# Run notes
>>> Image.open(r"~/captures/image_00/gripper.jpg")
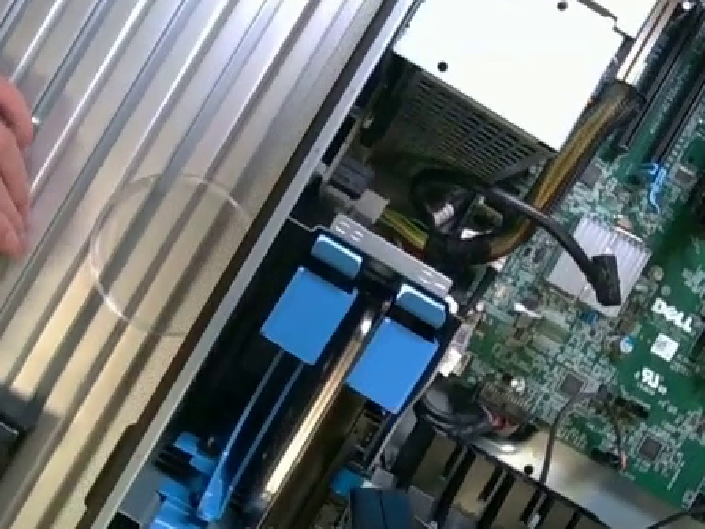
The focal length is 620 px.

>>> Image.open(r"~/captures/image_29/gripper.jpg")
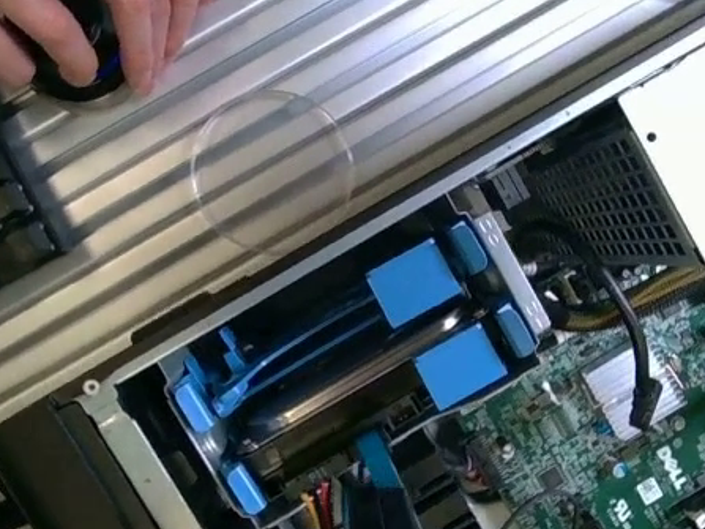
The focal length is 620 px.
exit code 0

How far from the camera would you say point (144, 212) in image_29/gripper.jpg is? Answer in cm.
Point (144, 212) in image_29/gripper.jpg sits about 35.8 centimetres away.
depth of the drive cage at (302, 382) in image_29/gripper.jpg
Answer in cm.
Roughly 23.1 centimetres from the viewpoint.
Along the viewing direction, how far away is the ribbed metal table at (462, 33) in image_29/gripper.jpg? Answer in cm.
Depth: 37.1 centimetres.
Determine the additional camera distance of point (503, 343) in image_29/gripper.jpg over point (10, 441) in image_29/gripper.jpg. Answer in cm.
The gap is 2.9 centimetres.
